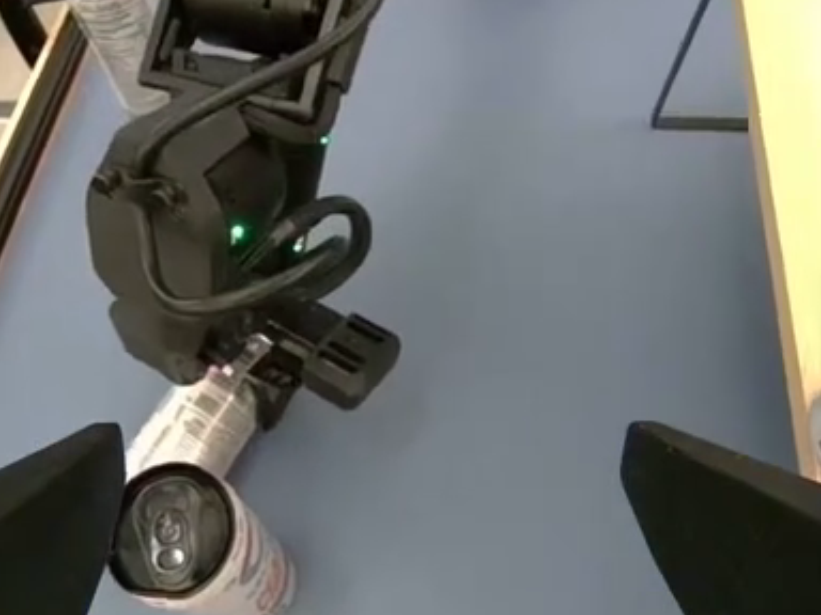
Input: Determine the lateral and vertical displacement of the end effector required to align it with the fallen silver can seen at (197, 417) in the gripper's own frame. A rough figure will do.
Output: In the tool frame, pointing the fingers straight at the fallen silver can seen at (197, 417) calls for a shift of 7 cm to the left and 12 cm down.
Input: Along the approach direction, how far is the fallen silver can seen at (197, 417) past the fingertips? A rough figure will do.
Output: The fallen silver can seen at (197, 417) is 24 cm ahead.
